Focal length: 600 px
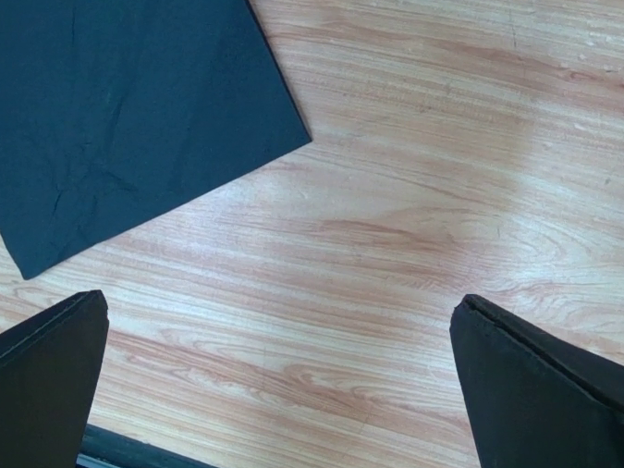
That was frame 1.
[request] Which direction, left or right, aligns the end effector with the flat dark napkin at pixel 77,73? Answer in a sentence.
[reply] Relative to the end effector, the flat dark napkin at pixel 77,73 falls on the left.
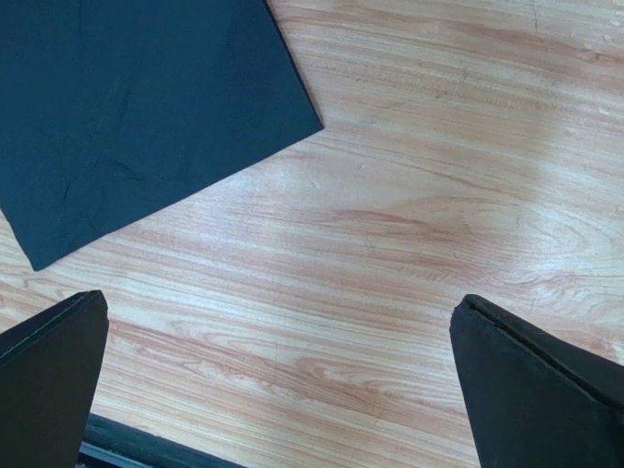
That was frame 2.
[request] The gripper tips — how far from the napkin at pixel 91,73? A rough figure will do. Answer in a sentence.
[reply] The gap from the gripper tips to the napkin at pixel 91,73 is around 9 inches.
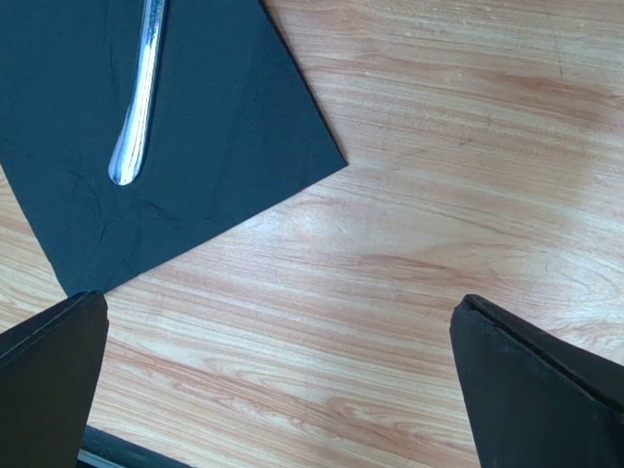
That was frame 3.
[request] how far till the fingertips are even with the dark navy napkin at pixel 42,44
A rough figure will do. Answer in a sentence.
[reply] The fingertips would come level with the dark navy napkin at pixel 42,44 after a forward move of 9 inches.
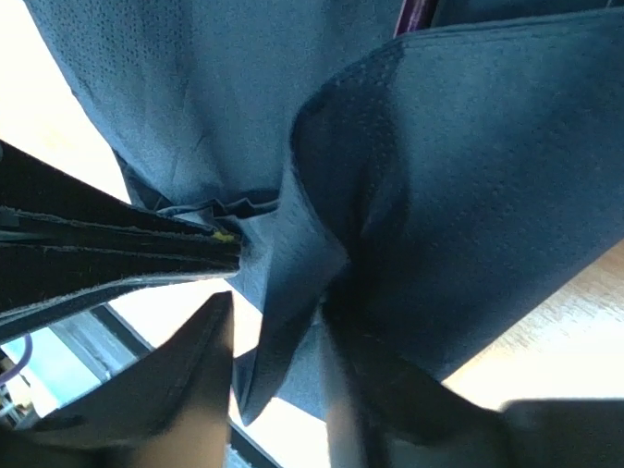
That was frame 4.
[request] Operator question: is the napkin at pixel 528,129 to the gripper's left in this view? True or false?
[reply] False.
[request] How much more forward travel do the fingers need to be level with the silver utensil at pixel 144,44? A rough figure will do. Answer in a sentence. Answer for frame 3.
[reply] Measured along the approach axis, the fingertips are short of the silver utensil at pixel 144,44 by 8 inches.
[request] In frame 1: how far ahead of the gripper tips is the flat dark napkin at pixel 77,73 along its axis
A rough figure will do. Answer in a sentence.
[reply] Along where the gripper points, the separation between its tips and the flat dark napkin at pixel 77,73 is 8 inches.
